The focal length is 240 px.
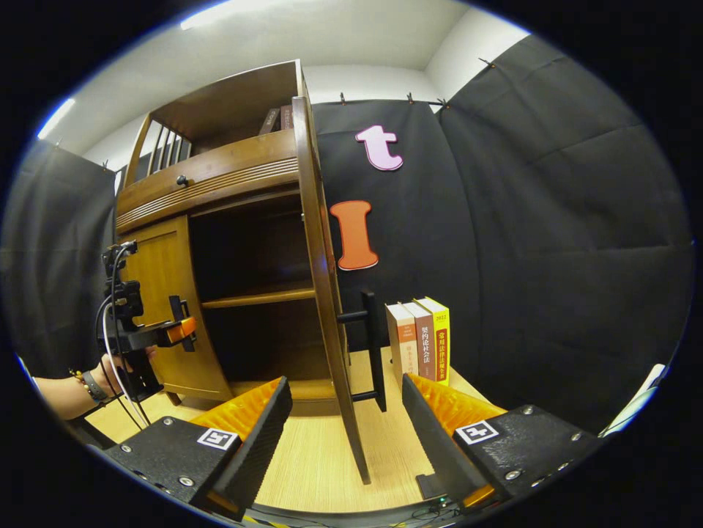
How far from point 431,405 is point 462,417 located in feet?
0.070

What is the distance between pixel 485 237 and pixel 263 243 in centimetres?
93.1

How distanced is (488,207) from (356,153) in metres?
0.654

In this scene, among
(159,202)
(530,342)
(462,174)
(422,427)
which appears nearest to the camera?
(422,427)

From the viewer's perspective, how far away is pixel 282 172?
1.187 feet

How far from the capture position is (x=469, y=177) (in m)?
0.970

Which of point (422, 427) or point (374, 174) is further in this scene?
point (374, 174)

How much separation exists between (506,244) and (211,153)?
1.072 m

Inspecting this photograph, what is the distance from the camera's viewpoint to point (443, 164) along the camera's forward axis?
96.0 centimetres

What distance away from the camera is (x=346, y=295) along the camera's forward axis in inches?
35.49

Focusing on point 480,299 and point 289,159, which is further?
point 480,299

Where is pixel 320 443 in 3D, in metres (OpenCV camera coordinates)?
(-0.054, 0.386, 0.317)

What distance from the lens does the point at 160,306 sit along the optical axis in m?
0.323

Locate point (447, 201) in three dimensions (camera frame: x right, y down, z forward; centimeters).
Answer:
(43.1, -31.7, 94.9)

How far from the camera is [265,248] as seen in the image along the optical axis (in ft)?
2.296

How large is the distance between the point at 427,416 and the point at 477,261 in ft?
3.342

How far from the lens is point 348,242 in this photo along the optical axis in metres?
0.895

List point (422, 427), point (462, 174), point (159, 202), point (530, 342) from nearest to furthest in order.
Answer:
point (422, 427), point (159, 202), point (530, 342), point (462, 174)

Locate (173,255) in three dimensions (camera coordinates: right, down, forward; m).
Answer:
(-0.317, -0.020, 0.329)

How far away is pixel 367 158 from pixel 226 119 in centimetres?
61.4

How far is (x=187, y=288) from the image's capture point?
331mm

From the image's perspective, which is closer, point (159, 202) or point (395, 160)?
point (159, 202)
